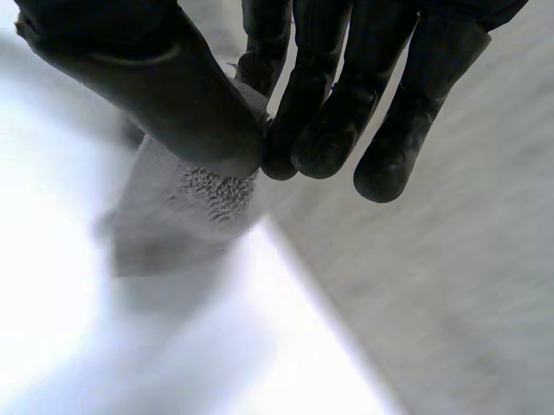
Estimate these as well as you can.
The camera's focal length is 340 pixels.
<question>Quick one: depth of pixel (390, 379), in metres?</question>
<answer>Approximately 0.538 metres.</answer>
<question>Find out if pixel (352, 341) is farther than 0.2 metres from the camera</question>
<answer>Yes.</answer>
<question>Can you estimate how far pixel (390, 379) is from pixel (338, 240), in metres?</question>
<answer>Approximately 0.235 metres.</answer>
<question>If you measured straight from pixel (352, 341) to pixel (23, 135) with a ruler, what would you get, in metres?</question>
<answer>Approximately 0.571 metres.</answer>
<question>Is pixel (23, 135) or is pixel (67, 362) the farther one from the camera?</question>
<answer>Pixel (23, 135).</answer>
